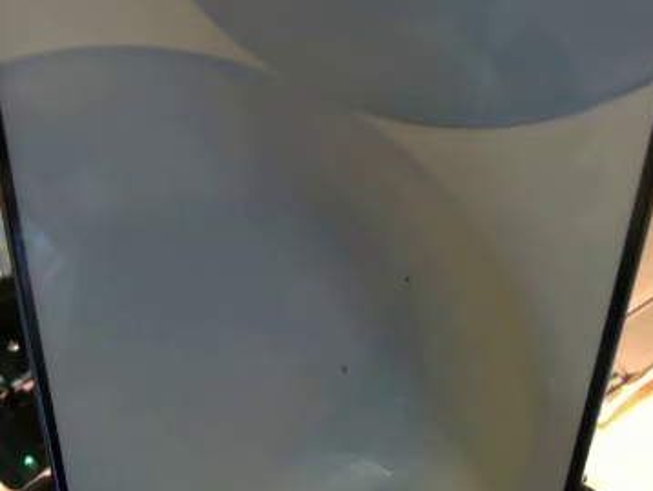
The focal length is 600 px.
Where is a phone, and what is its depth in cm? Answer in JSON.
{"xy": [331, 159], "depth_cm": 7.0}
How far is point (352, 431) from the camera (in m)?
0.084
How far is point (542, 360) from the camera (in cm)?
7.8
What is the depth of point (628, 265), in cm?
7.3
